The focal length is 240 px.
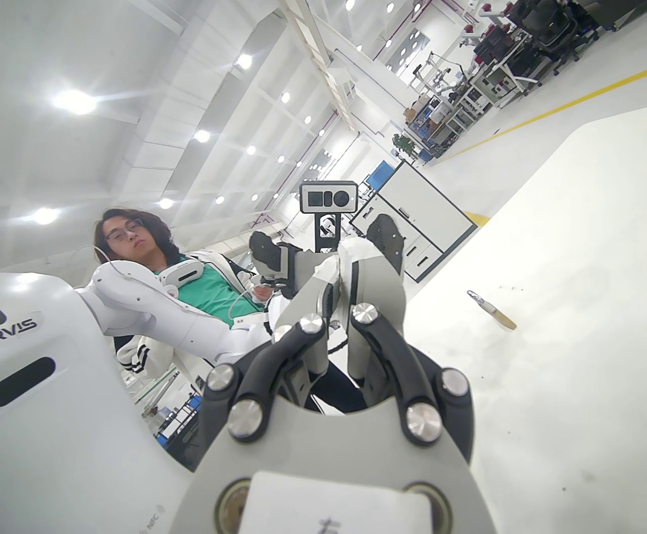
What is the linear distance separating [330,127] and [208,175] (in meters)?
3.321

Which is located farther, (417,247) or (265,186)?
(265,186)

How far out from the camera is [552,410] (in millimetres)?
197

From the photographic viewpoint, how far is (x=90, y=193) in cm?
287.4

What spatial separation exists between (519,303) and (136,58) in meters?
3.642

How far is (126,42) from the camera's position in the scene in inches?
82.10

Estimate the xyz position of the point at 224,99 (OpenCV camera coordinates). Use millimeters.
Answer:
(-1535, -2400, 3583)

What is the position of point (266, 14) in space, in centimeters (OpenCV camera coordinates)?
(-76.5, -320.5, 298.2)

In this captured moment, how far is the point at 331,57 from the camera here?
4530mm

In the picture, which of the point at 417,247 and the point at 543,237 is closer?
the point at 543,237

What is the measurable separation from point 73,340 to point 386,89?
5.709 metres

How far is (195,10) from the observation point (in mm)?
2357

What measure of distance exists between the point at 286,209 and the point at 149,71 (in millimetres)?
4062

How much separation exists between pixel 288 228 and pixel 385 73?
3.821 metres

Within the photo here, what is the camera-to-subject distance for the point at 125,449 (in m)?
0.296

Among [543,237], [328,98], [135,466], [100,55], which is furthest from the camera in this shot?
[328,98]

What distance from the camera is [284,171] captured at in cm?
643.5

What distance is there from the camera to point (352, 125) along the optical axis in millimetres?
5787

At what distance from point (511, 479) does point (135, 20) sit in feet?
11.878

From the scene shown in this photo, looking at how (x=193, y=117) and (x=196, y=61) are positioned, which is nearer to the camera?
(x=196, y=61)

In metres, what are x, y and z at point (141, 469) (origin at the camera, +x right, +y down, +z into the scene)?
(-0.253, 0.296, 0.298)

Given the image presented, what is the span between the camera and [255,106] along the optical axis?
13.539 feet

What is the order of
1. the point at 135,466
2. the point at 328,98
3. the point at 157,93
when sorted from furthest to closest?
the point at 328,98
the point at 157,93
the point at 135,466
